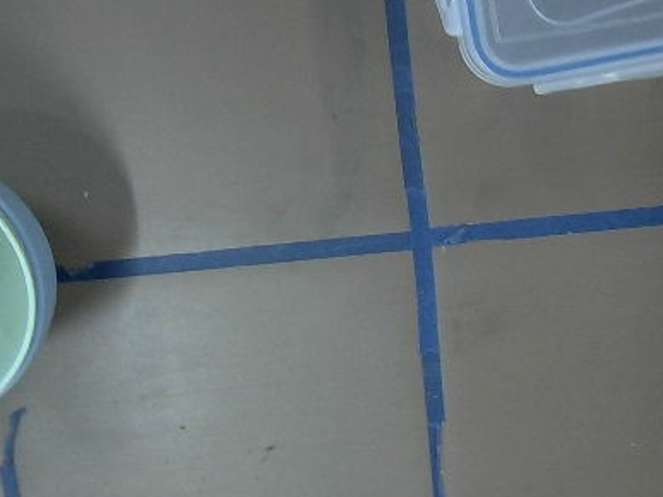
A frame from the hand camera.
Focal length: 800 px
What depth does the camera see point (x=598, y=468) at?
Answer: 0.424 m
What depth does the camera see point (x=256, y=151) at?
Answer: 0.415 m
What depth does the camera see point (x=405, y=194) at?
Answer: 0.409 m
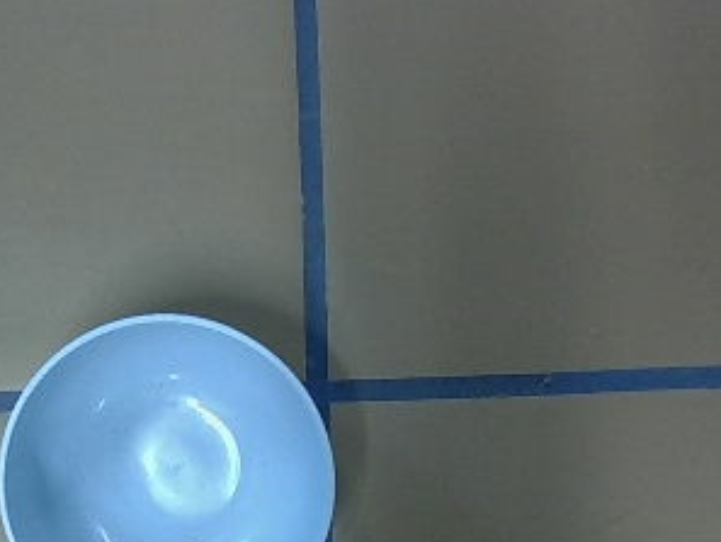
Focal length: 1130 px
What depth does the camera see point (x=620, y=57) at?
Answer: 0.517 m
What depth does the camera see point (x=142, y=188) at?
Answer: 0.506 m
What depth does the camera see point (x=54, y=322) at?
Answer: 0.503 m
